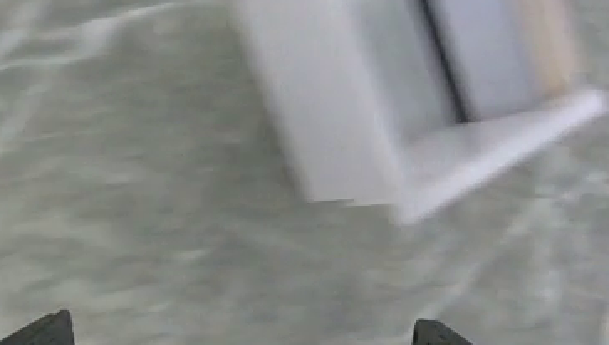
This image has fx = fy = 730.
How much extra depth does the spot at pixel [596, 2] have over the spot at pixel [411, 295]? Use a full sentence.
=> The spot at pixel [596, 2] is more remote from the camera than the spot at pixel [411, 295] by 9.9 cm.
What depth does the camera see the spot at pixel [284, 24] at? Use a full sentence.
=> The estimated depth of the spot at pixel [284, 24] from the camera is 31.4 cm.
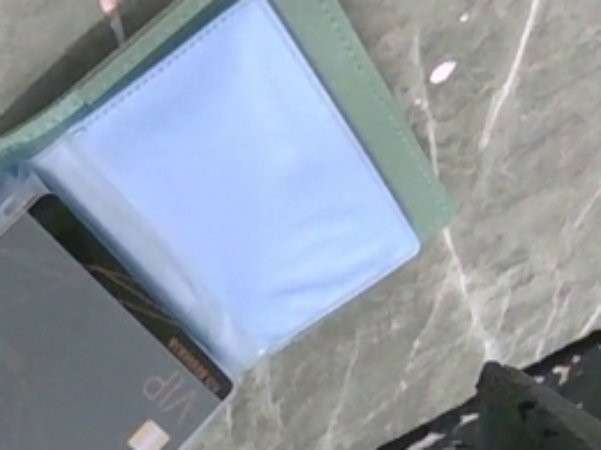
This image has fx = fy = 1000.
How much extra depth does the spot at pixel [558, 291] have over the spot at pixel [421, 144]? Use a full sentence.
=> The spot at pixel [558, 291] is more remote from the camera than the spot at pixel [421, 144] by 6.8 cm.
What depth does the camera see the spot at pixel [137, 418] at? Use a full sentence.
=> The estimated depth of the spot at pixel [137, 418] from the camera is 25.1 cm.
